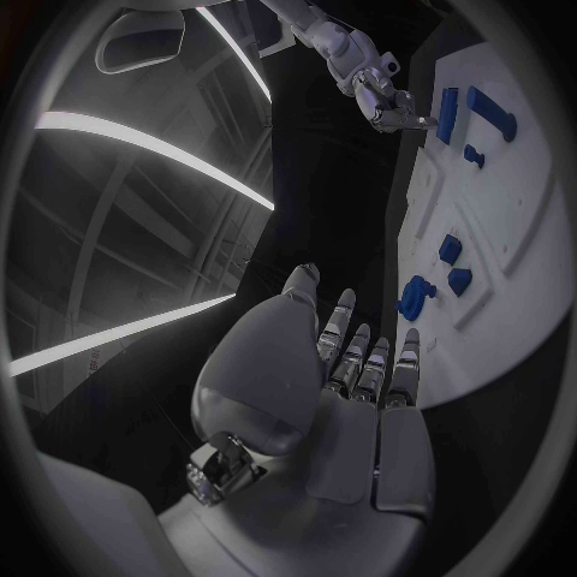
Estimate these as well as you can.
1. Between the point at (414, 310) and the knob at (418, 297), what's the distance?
Close to 0.017 m.
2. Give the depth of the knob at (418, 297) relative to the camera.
Close to 0.178 m.
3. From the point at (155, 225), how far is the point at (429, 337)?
Estimated: 2.687 m.
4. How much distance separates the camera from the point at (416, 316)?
About 0.187 m.
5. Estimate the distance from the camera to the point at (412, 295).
That's 0.190 m.
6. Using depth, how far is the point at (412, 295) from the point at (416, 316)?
It's about 0.025 m.
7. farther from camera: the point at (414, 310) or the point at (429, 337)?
Looks like the point at (414, 310).
